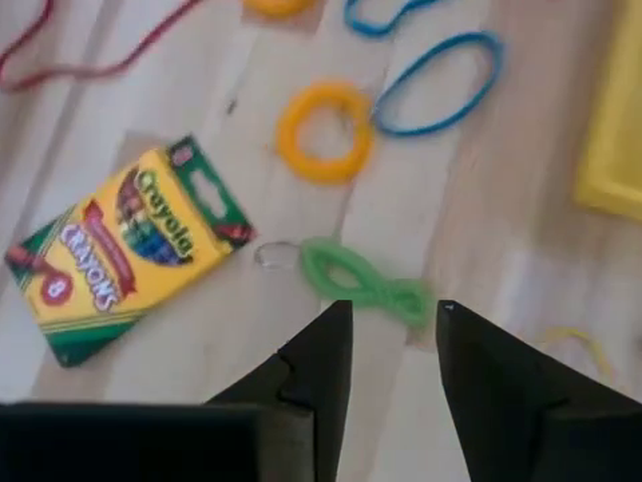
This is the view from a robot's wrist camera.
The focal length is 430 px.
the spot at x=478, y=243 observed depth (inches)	8.0
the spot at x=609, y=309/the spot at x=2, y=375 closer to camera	spot at x=609, y=309
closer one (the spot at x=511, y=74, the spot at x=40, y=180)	spot at x=511, y=74
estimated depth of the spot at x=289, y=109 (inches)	9.0
